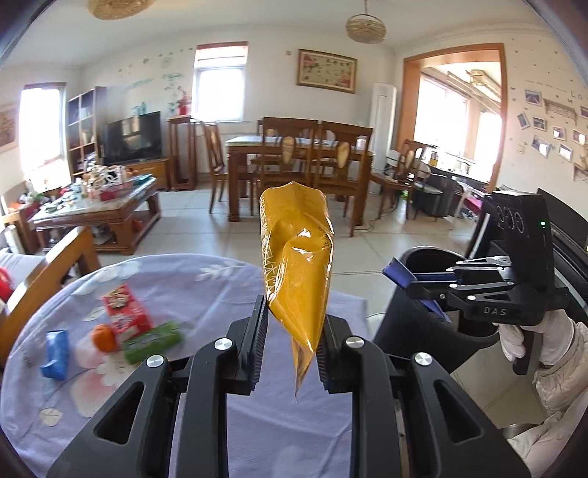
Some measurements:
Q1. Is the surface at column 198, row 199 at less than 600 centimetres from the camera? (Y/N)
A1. Y

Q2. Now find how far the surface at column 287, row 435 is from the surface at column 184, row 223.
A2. 2313 millimetres

